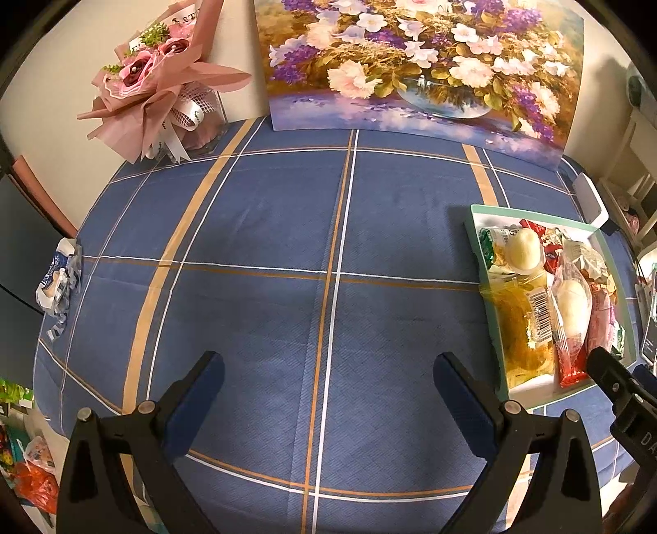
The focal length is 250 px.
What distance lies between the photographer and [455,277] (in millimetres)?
245

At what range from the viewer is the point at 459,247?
262 millimetres

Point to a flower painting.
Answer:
(419, 66)

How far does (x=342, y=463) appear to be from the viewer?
176 mm

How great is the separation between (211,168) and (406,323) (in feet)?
1.292

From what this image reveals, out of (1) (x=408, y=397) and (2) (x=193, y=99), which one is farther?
(2) (x=193, y=99)

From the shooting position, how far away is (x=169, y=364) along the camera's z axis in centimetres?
22.6

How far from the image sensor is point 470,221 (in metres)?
0.251

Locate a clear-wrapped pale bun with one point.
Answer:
(573, 304)

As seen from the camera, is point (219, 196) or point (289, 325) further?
point (219, 196)

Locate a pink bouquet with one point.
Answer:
[160, 90]

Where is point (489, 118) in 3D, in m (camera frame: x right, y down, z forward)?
(0.283, -0.285, 0.304)

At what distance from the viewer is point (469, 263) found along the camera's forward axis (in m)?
0.251

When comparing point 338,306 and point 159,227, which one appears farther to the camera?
point 159,227

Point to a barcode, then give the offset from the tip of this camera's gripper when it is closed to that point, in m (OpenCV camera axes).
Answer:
(541,315), offset (0.178, -0.007, 0.022)

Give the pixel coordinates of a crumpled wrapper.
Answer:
[60, 275]

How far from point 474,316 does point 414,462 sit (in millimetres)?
152

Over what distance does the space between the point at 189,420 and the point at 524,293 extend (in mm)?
239

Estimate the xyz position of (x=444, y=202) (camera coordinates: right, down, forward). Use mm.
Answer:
(153, -103, 294)

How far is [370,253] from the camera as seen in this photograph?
267 millimetres

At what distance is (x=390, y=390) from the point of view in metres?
0.203

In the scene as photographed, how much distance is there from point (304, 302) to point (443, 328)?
0.139 metres
